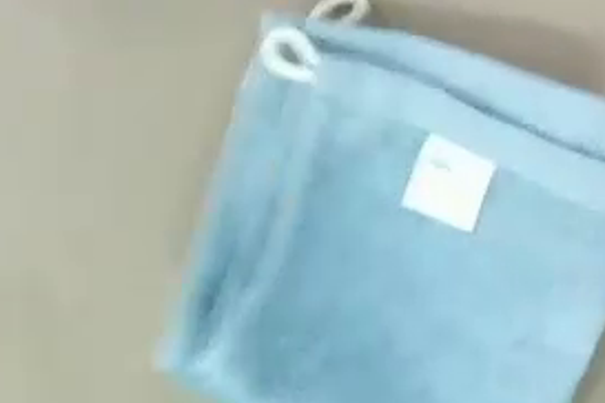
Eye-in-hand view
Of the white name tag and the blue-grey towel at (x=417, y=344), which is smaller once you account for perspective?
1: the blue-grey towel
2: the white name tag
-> 2
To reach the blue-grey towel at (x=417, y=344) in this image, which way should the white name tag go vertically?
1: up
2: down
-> 2
